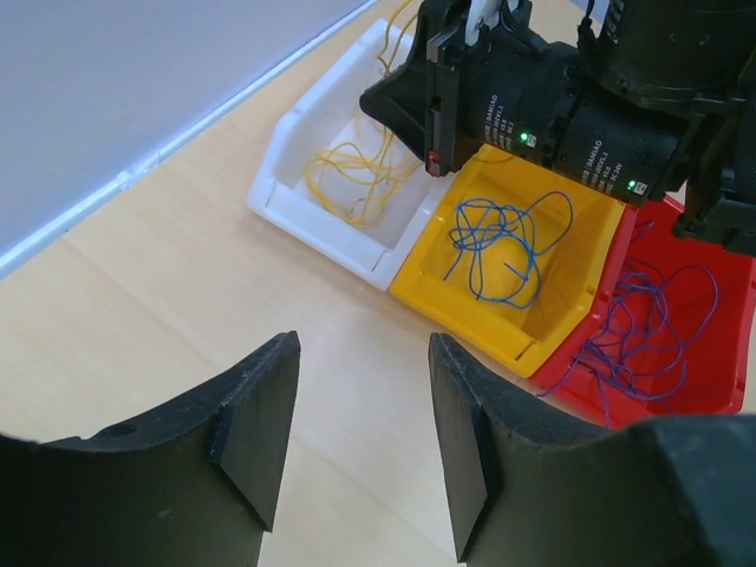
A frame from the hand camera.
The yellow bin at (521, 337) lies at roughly 12.6 in from the camera.
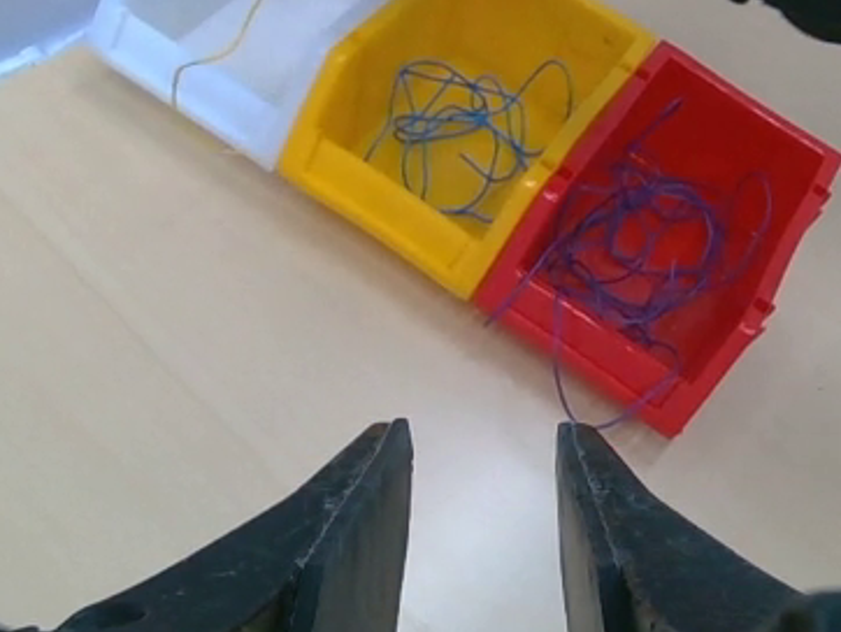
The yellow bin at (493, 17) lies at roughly 20.6 in from the camera.
